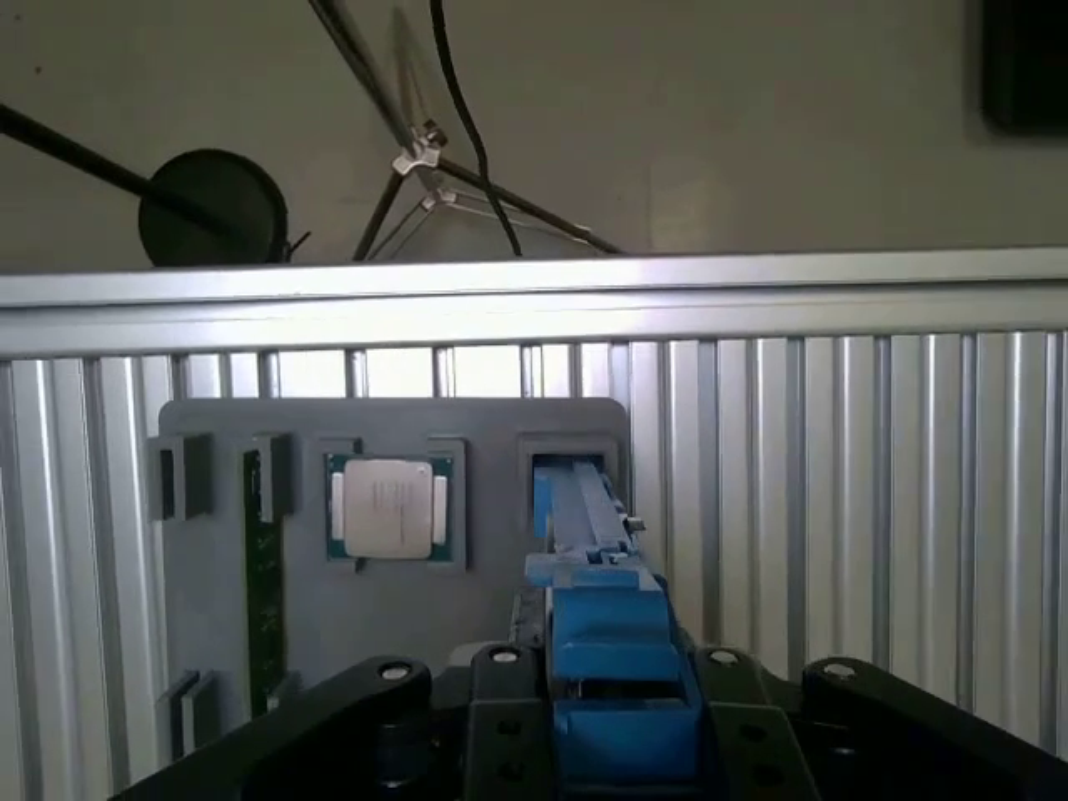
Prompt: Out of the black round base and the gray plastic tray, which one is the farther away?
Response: the black round base

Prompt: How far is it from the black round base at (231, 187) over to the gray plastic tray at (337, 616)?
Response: approx. 96.7 centimeters

